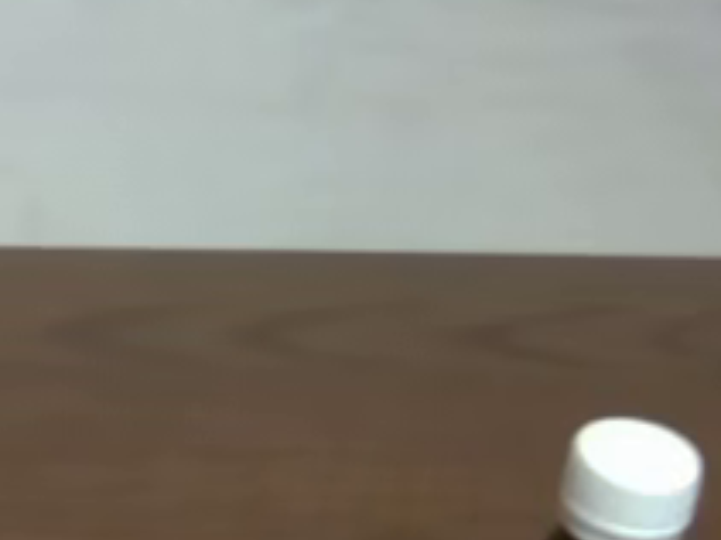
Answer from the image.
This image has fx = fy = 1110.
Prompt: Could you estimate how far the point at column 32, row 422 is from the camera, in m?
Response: 0.456 m

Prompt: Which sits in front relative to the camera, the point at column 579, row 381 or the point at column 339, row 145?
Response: the point at column 579, row 381

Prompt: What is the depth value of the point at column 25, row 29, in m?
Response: 0.565 m

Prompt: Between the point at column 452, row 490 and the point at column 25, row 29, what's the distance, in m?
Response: 0.319 m

